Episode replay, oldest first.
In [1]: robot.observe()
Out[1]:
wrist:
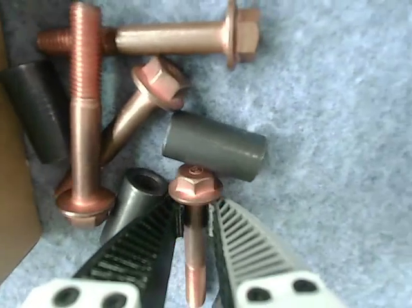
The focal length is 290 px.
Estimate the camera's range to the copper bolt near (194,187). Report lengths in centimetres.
10.4 centimetres
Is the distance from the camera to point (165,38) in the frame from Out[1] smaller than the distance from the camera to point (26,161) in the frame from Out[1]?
yes
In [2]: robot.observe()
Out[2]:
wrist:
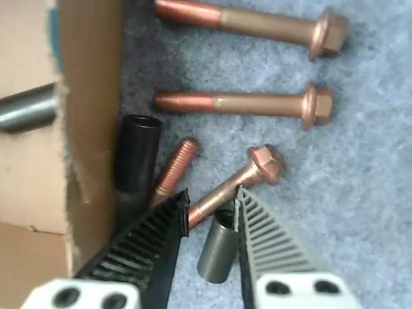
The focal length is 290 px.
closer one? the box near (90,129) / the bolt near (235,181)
the box
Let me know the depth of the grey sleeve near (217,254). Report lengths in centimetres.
14.4 centimetres
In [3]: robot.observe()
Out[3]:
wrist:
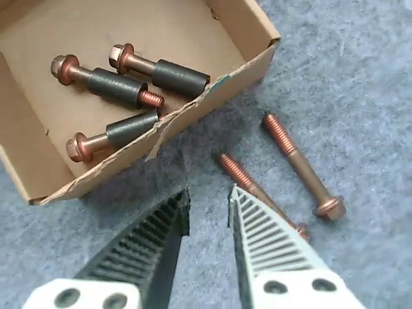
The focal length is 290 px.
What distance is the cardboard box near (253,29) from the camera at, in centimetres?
16.4 centimetres
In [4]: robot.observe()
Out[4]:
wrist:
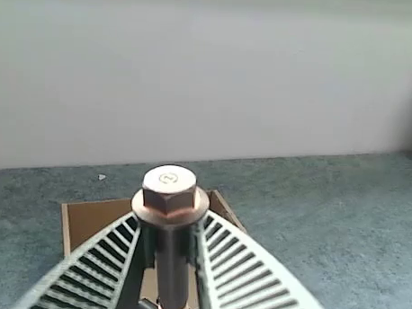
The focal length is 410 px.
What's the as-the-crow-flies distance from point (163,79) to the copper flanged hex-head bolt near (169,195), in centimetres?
39.9 centimetres
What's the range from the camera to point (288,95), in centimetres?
57.0 centimetres
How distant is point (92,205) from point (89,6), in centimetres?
22.0 centimetres
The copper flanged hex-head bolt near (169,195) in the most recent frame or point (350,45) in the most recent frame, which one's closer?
the copper flanged hex-head bolt near (169,195) in the most recent frame
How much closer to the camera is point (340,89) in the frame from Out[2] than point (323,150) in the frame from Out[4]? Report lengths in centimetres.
51.0 centimetres
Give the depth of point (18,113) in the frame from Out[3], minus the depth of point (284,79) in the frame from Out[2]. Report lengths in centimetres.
5.5 centimetres
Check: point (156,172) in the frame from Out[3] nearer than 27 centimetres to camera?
yes
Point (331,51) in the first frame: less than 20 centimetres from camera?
yes
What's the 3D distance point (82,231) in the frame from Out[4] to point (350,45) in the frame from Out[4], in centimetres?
42.2 centimetres
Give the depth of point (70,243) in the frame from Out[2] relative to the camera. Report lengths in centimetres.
10.6 centimetres
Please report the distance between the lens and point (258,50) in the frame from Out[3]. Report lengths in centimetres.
17.4 centimetres
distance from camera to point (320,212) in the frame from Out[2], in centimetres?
14.5 centimetres
